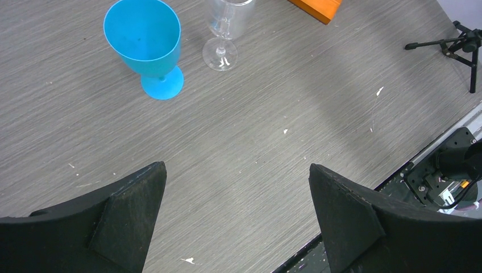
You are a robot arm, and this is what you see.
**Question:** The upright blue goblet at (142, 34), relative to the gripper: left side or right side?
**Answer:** Left.

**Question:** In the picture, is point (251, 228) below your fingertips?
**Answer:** Yep.

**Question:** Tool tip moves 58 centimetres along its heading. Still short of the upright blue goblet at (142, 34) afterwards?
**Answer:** Nope.

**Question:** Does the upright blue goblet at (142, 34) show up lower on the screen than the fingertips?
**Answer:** Nope.

